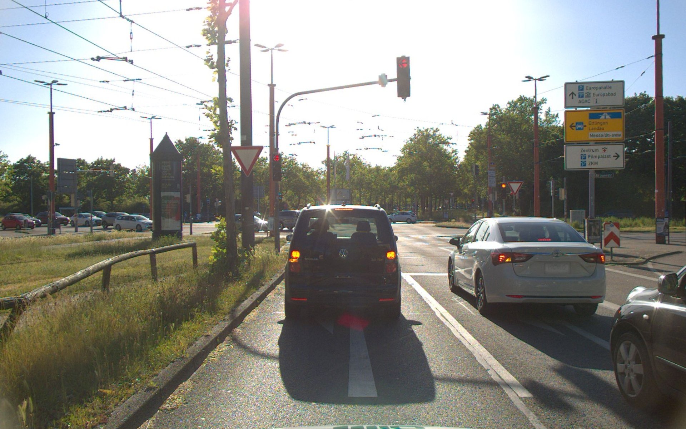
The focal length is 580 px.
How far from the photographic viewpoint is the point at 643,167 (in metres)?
64.1

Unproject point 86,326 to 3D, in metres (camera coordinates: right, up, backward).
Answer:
(-2.50, -1.05, -5.50)

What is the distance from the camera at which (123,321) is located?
21.8ft

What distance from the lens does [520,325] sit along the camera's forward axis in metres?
8.08

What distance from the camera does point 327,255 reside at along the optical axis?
7.98 meters

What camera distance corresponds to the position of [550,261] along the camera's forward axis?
8181 millimetres

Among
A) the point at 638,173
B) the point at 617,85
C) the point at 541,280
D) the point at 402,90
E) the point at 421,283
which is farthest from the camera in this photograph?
the point at 638,173

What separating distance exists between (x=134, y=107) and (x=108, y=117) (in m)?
2.47

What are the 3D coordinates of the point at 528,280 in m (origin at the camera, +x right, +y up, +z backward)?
(2.52, -0.92, -8.10)

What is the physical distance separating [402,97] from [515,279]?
952 centimetres

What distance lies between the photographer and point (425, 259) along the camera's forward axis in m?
19.4

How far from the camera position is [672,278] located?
4.14m

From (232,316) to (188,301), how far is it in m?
0.82

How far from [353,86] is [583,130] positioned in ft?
33.5

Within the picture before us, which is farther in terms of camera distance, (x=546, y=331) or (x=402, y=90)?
(x=402, y=90)

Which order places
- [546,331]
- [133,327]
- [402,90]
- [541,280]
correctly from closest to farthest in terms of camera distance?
[133,327] → [546,331] → [541,280] → [402,90]

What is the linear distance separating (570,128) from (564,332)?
1670cm

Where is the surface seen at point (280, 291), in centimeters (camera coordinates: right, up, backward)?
(-135, -152, -1141)

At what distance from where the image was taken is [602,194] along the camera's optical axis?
7189cm

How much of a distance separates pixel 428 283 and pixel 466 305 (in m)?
2.83

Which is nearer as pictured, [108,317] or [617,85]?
[108,317]

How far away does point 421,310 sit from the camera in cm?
924
